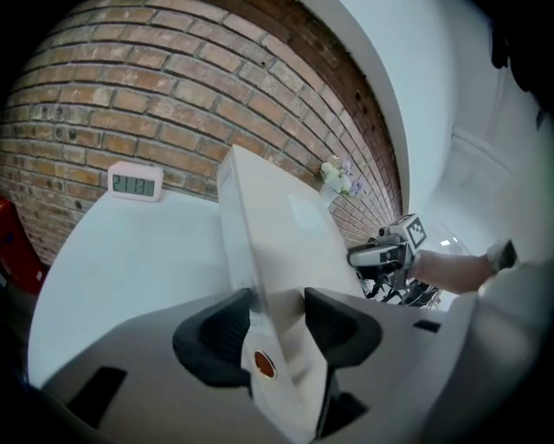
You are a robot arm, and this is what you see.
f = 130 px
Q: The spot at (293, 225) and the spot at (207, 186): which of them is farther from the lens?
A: Of the spot at (293, 225) and the spot at (207, 186), the one sitting further away is the spot at (207, 186).
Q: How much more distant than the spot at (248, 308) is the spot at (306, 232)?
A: Relative to the camera, the spot at (306, 232) is deeper than the spot at (248, 308) by 0.057 m.
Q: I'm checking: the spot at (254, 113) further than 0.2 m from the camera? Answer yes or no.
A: yes
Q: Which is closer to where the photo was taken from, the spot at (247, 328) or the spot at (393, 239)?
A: Between the spot at (247, 328) and the spot at (393, 239), the lens is nearest to the spot at (247, 328).
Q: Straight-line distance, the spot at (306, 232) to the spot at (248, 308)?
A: In the real scene, the spot at (306, 232) and the spot at (248, 308) are separated by 0.096 m, point to point.
